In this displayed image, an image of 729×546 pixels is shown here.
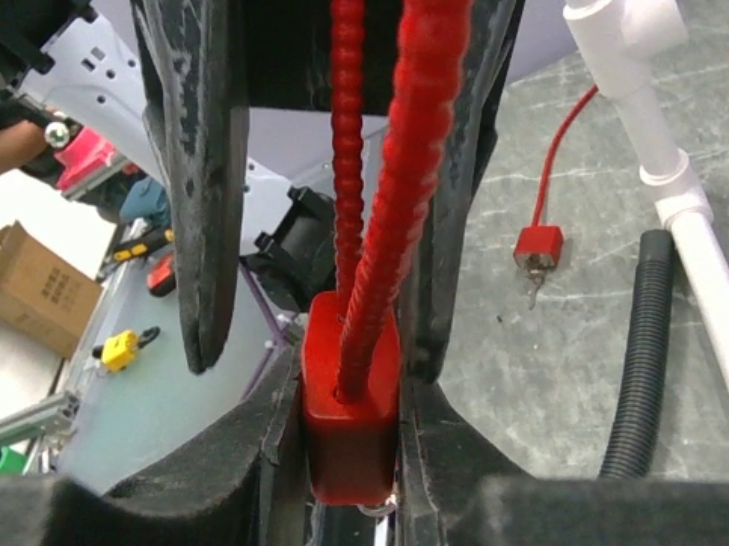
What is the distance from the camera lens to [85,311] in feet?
9.056

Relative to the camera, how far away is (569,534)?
32 millimetres

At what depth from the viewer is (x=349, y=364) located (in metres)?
0.107

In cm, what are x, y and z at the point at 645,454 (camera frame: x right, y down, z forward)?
(16.4, 10.6, 37.6)

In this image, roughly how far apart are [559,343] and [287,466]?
42.5 cm

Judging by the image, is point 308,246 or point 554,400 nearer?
point 554,400

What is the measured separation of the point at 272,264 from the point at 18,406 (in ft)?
8.102

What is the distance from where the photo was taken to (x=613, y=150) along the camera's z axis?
563 mm

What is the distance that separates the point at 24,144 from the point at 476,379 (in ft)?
3.891

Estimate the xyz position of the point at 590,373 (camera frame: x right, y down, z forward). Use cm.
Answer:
(15.6, 6.9, 44.6)

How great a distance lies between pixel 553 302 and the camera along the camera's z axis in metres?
0.503

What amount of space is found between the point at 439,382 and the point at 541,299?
4.07 inches

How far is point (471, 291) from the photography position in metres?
0.563

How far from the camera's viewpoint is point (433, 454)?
0.085 m

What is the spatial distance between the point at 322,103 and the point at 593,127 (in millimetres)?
503

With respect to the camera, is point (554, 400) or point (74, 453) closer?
point (554, 400)

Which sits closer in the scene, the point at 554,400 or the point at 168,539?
the point at 168,539

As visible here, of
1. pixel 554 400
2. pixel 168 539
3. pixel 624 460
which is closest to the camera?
pixel 168 539

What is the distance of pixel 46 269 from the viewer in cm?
270.2

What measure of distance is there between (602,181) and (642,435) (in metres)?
0.244

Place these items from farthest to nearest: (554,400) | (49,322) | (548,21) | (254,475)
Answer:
(49,322), (548,21), (554,400), (254,475)

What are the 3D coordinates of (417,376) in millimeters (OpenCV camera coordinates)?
(10, 20, 127)

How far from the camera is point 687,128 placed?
527mm
